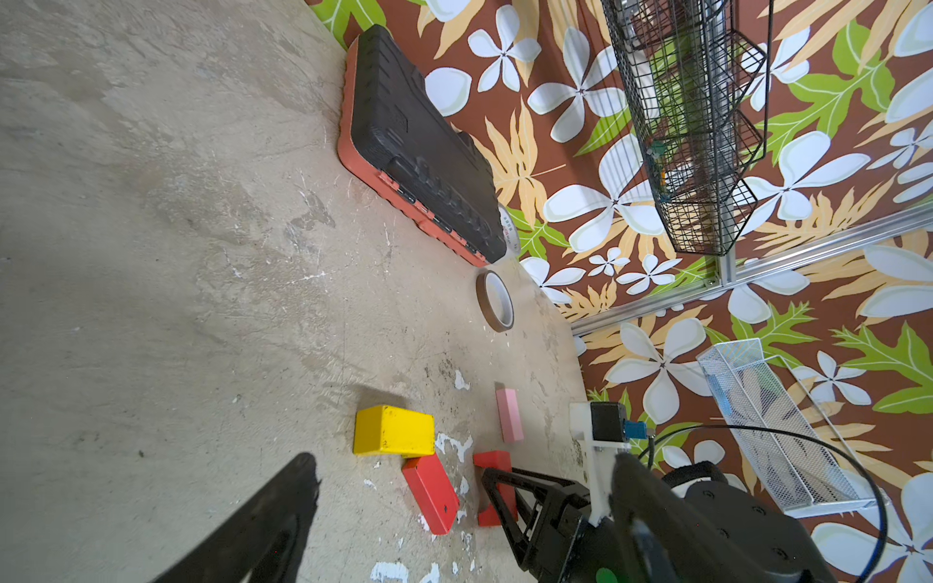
> As seen in the frame, on which horizontal side of the pink block at (x=507, y=399) are the fingertips? Answer in JSON.
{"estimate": "left"}
> Does the distance from the fingertips to the red block at (x=497, y=460), in a straight line, come to more than 0.5 meters? Answer in JSON.
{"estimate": false}
> Would the fingertips overshoot the level of the pink block at (x=507, y=399) were the gripper moved 0.54 meters forward along its axis? Answer in JSON.
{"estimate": true}
